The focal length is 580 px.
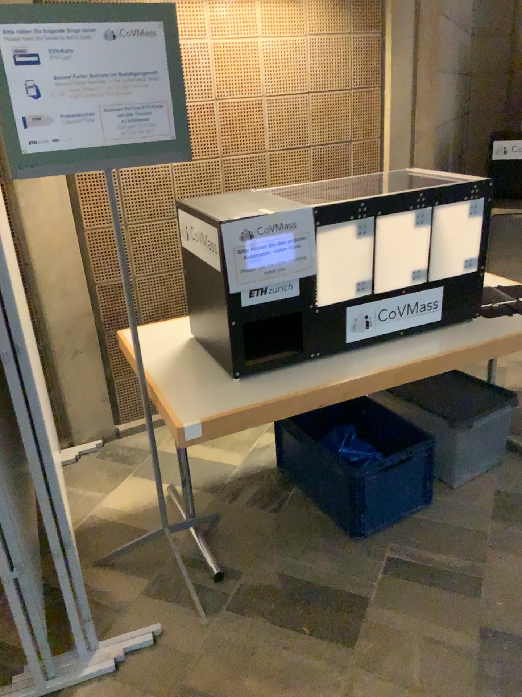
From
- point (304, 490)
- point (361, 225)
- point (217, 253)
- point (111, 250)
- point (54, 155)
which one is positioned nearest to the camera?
point (54, 155)

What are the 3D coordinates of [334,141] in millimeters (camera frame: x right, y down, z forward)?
(393, -1048, 3051)

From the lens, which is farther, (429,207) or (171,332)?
(171,332)

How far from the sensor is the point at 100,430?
2.99 meters

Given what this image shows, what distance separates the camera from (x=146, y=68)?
1579mm

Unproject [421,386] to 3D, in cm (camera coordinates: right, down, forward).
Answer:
(70, 20, 252)

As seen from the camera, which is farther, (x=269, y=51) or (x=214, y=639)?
(x=269, y=51)

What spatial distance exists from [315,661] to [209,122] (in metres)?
2.27

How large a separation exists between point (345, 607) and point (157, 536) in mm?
736

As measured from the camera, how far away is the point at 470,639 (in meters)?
1.77

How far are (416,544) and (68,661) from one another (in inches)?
49.3

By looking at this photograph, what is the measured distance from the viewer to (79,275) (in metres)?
2.65

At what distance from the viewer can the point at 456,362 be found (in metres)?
2.05

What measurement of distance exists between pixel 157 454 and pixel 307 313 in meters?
1.08

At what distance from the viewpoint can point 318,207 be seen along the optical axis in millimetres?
1790

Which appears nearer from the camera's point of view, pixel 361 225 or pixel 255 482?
pixel 361 225

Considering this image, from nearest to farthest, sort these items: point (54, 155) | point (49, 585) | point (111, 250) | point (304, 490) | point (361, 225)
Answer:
point (54, 155)
point (361, 225)
point (49, 585)
point (304, 490)
point (111, 250)

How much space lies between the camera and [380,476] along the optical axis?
2.22 m

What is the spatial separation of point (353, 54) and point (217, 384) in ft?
6.65

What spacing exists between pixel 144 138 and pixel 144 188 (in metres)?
1.10

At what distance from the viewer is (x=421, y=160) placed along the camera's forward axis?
478 centimetres

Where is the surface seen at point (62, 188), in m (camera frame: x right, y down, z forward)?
(-0.84, -0.65, 2.48)

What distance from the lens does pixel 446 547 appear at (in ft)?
7.02
